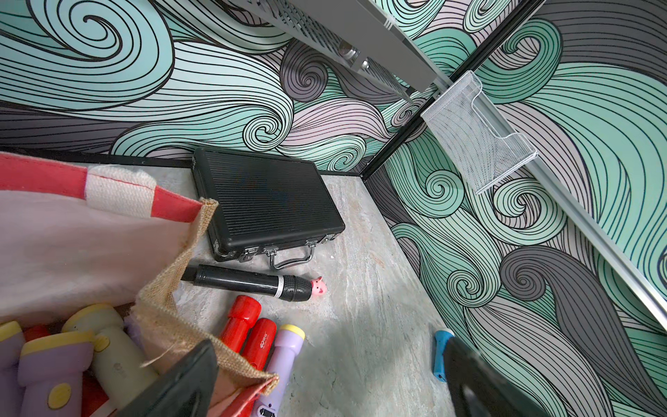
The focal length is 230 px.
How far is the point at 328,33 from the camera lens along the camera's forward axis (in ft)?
0.948

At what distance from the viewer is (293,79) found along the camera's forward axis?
1.551 ft

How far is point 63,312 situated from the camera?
246mm

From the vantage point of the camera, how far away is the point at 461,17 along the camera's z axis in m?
0.535

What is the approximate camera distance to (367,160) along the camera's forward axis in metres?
0.880

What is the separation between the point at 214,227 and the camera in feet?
1.272

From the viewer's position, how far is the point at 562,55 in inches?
21.40

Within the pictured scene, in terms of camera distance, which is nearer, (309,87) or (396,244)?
(309,87)

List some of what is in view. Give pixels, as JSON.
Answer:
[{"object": "blue flashlight", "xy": [440, 351]}]

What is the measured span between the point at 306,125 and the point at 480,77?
51.1 centimetres

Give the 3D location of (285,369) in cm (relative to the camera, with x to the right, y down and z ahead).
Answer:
(-6.6, 22.3, 35.5)

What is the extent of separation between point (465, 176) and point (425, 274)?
350mm

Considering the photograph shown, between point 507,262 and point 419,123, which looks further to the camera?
point 419,123

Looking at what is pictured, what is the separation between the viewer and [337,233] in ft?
1.832

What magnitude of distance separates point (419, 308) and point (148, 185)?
0.697 metres

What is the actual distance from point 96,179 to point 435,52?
0.701 meters

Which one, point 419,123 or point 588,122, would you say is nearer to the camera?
point 588,122

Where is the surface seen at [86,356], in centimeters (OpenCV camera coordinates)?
(-22.9, 12.6, 21.9)
